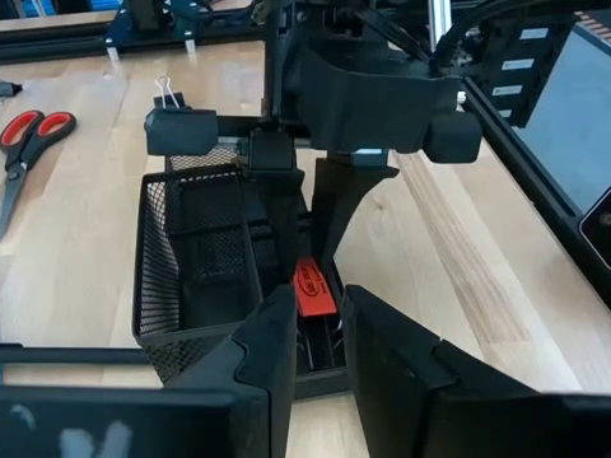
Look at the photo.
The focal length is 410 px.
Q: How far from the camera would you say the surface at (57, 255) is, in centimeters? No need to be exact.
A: about 31 cm
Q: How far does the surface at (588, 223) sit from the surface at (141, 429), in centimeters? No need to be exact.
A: about 34 cm
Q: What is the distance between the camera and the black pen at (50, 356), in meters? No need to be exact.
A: about 0.24 m
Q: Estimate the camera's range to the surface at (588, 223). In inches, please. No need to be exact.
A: about 12 in
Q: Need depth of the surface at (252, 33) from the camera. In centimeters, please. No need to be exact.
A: about 57 cm
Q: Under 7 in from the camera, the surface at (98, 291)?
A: no
